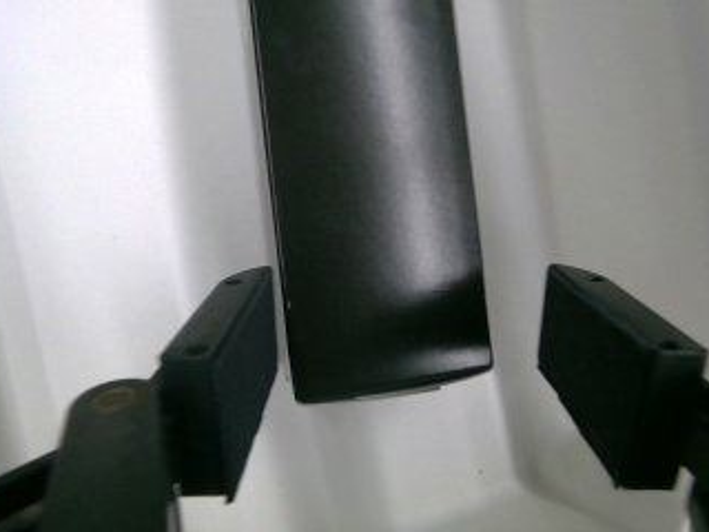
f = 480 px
Which one is farther, camera-wise: the spot at pixel (648, 107) or the box near (371, 189)?
spot at pixel (648, 107)
the depth at the spot at pixel (546, 149) (m)?
0.167
Tell me the distance between the camera and the spot at pixel (1, 406). [m]
0.142
